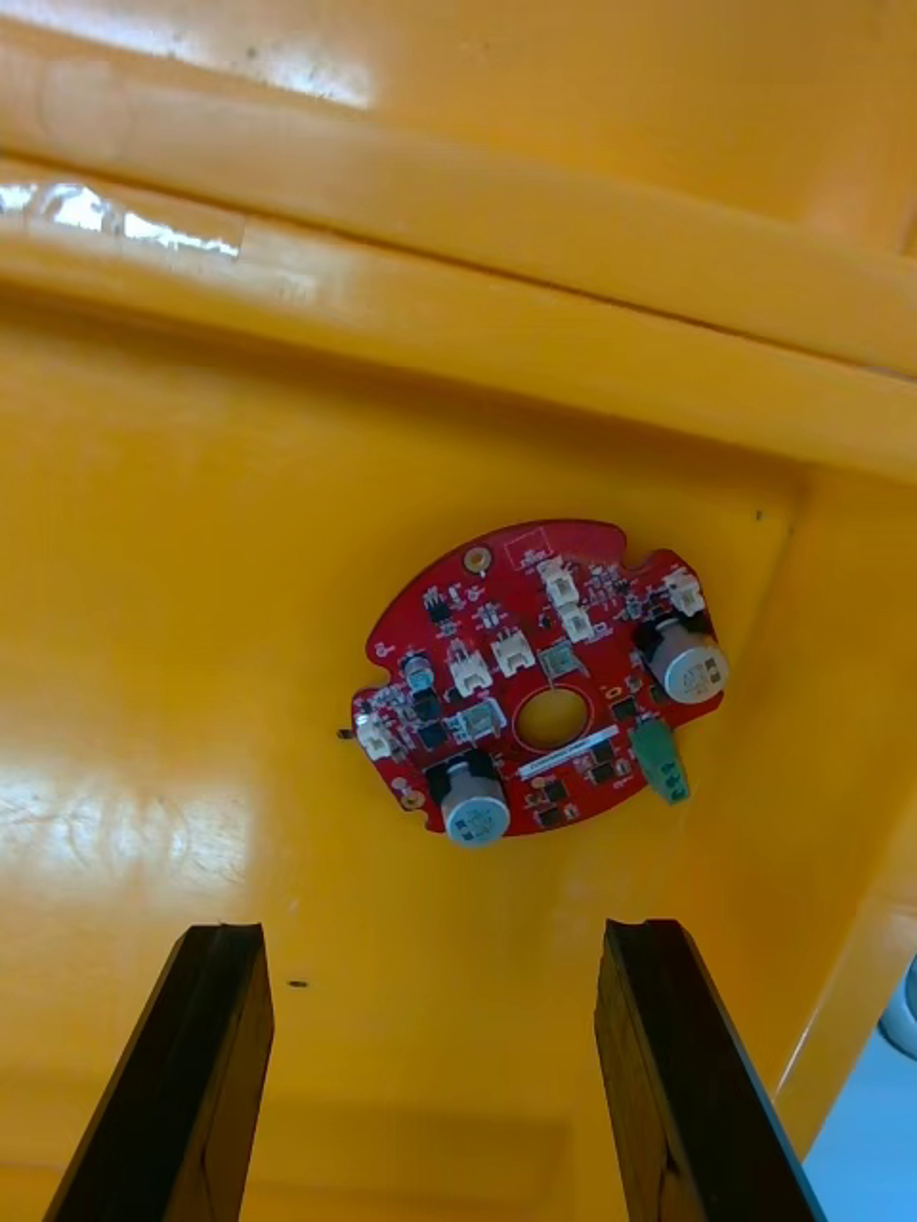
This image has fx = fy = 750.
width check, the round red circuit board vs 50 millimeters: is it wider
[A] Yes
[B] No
A
